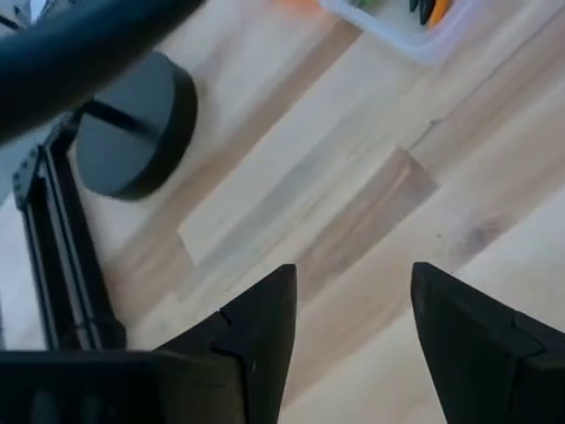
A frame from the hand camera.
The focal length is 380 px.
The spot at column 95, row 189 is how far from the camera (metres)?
It's 0.387 metres away.
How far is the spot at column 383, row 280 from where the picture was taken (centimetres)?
Roughly 22.6 centimetres.
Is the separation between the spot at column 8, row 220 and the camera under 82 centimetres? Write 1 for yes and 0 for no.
1
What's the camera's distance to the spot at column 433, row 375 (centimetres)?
I'd say 8.6 centimetres.
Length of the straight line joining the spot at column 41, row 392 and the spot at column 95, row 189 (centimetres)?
I get 38.5 centimetres.
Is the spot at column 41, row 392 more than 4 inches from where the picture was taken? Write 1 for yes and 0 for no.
0
